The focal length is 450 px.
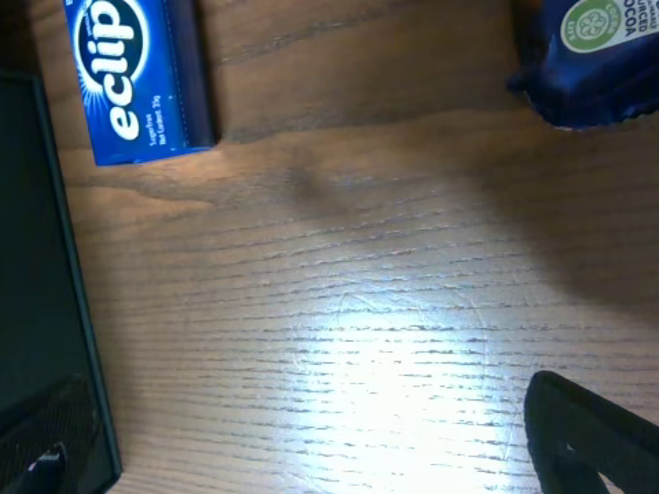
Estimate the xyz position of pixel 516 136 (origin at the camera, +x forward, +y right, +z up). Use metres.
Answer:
(0.121, 0.049, 0.029)

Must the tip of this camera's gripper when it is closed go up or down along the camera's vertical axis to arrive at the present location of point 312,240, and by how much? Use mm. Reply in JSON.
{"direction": "up", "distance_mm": 36}

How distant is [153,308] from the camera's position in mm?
174

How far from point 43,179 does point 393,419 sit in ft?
0.531

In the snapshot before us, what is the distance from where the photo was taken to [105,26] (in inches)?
5.17

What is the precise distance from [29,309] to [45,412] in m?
0.106

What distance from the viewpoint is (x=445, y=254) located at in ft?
0.434

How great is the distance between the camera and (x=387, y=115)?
131 mm

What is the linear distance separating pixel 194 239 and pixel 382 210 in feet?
0.232

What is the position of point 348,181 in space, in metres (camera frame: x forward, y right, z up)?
(0.138, 0.006, 0.020)

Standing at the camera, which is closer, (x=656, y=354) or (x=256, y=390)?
(x=656, y=354)

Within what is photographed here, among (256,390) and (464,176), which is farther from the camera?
(256,390)

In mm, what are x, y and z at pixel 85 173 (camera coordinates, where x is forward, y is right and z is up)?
(173, -99, 30)

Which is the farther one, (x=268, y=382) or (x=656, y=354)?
(x=268, y=382)

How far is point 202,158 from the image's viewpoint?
0.154 m

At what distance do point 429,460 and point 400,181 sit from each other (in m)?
0.090

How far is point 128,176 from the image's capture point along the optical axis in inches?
6.55

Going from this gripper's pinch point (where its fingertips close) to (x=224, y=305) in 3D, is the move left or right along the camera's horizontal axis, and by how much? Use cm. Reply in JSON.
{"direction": "left", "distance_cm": 3.3}

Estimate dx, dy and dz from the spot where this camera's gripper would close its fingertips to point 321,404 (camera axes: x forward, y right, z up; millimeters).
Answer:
(62, 3, -21)

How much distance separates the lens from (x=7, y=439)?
68mm

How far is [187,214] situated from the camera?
0.160 m

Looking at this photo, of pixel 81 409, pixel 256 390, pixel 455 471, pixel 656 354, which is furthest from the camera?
pixel 256 390

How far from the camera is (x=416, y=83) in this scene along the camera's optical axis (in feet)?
0.414

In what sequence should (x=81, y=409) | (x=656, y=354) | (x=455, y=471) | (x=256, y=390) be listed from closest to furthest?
(x=81, y=409)
(x=656, y=354)
(x=455, y=471)
(x=256, y=390)

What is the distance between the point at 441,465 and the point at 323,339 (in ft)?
0.181

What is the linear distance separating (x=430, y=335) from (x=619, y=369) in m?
0.050

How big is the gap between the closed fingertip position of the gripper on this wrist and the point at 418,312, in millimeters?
57
